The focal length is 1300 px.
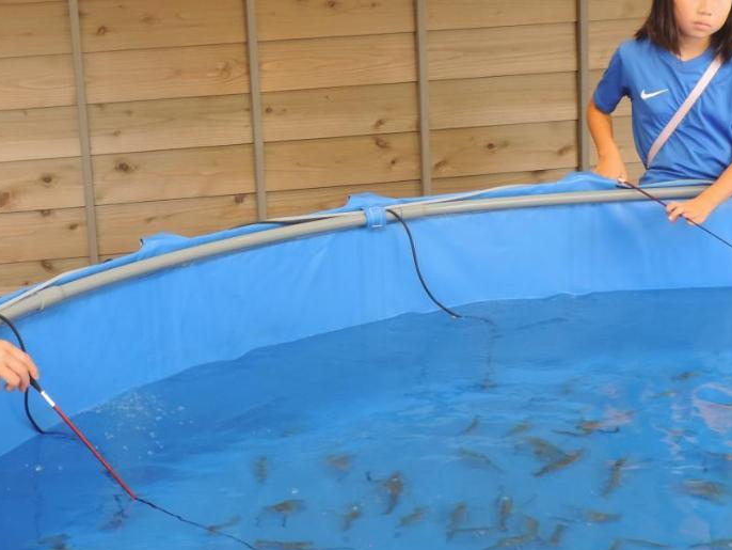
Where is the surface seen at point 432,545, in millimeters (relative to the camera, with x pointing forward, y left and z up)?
(2628, -132, -537)

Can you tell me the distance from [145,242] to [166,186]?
2150mm

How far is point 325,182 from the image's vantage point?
585 centimetres

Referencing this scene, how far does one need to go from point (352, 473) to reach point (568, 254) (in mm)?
1620

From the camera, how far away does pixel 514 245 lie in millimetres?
4285

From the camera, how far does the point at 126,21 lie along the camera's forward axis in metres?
5.49

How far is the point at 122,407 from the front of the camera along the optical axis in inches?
135

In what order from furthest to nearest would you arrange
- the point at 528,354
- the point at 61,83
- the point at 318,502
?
the point at 61,83 > the point at 528,354 > the point at 318,502

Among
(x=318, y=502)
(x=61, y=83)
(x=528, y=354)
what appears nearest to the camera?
(x=318, y=502)

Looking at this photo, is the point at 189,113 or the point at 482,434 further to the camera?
the point at 189,113

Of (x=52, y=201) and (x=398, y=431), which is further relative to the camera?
(x=52, y=201)

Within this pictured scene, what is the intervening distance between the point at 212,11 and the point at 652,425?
309cm

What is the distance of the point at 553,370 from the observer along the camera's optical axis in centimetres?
364

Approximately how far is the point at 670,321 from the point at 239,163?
2.34 metres

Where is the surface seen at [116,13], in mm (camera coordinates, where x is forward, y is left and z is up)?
(5480, 1068, 1122)

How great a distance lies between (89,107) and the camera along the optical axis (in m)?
5.54

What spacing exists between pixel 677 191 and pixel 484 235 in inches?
25.7

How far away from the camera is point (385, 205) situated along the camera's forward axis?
407cm

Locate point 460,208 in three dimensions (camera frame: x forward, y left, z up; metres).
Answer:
(4.16, -0.30, 0.21)

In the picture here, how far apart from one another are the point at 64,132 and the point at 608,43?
250 centimetres

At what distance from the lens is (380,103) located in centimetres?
584

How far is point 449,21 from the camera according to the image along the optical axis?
583 cm

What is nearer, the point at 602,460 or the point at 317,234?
the point at 602,460
